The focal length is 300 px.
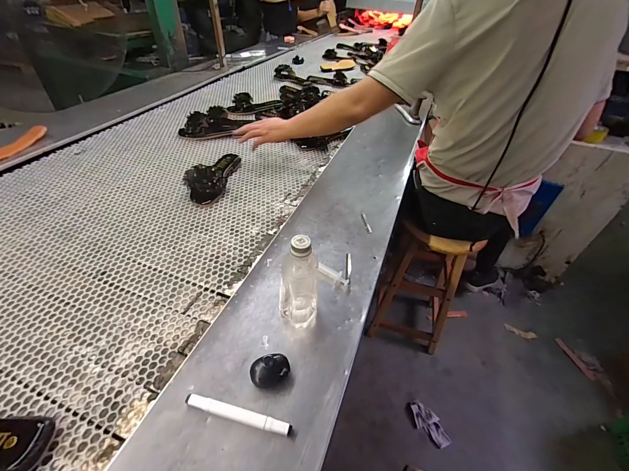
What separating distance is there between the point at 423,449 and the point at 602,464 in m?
0.543

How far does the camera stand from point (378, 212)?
0.773 metres

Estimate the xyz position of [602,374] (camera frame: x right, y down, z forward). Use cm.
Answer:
(115.6, 55.8, 118.8)

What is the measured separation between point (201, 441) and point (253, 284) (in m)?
0.258

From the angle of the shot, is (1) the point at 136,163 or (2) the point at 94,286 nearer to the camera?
(2) the point at 94,286

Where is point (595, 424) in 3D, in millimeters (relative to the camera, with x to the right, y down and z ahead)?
(1008, 679, 1064)

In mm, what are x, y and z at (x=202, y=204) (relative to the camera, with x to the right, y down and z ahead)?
(-306, -85, 812)

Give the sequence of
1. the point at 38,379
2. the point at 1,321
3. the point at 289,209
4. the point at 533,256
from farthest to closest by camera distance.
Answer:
1. the point at 533,256
2. the point at 289,209
3. the point at 1,321
4. the point at 38,379

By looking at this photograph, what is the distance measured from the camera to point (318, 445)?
38.9 centimetres

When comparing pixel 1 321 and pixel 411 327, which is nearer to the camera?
pixel 1 321

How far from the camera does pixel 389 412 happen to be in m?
1.127

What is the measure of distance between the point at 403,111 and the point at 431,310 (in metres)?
0.917

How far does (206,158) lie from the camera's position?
1.002 m

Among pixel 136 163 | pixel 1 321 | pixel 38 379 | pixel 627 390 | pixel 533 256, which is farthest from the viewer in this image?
pixel 533 256

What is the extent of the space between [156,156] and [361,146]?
0.700 m

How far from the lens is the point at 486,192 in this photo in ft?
2.660

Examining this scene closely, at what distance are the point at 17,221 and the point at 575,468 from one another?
1732 mm

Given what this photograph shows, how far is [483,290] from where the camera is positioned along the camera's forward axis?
4.847 feet

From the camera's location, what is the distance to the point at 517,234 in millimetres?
834

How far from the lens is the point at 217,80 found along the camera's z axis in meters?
1.616

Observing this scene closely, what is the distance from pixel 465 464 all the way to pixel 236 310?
40.61 inches

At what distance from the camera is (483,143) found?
0.728 meters
